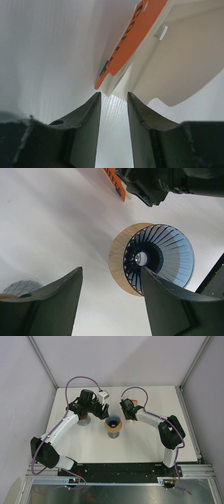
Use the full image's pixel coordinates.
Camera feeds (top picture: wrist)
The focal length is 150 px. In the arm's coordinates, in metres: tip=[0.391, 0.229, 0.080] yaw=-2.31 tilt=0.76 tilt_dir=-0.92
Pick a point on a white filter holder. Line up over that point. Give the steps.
White filter holder: pixel (173, 56)
Going straight down, the gripper lands at: (107, 85)
Gap right in the image ≈ 0.066 m
Gap up in the image ≈ 0.040 m
Image right, in the arm's axes = (cos(yaw), sin(yaw)) = (cos(-2.31), sin(-2.31)) = (-0.674, -0.739)
Image up, in the arm's axes = (-sin(yaw), cos(yaw)) = (0.739, -0.674)
Move = gap right × image right + gap up × image up = 0.066 × (-0.674, -0.739) + 0.040 × (0.739, -0.674) = (-0.015, -0.076) m
New position = tip + move = (0.391, 0.229) + (-0.015, -0.076) = (0.376, 0.153) m
Length of the move = √((-0.015)² + (-0.076)²) = 0.077 m
Lined up before moving (within 0.02 m)? 0.077 ≥ 0.02, so no
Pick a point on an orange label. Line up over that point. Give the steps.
Orange label: pixel (143, 30)
Going straight down, the gripper lands at: (107, 85)
Gap right in the image ≈ 0.017 m
Gap up in the image ≈ 0.059 m
Image right, in the arm's axes = (cos(yaw), sin(yaw)) = (cos(-2.31), sin(-2.31)) = (-0.674, -0.739)
Image up, in the arm's axes = (-sin(yaw), cos(yaw)) = (0.739, -0.674)
Move = gap right × image right + gap up × image up = 0.017 × (-0.674, -0.739) + 0.059 × (0.739, -0.674) = (0.032, -0.052) m
New position = tip + move = (0.391, 0.229) + (0.032, -0.052) = (0.423, 0.177) m
Length of the move = √(0.032² + (-0.052)²) = 0.061 m
Lined up before moving (within 0.02 m)? 0.061 ≥ 0.02, so no
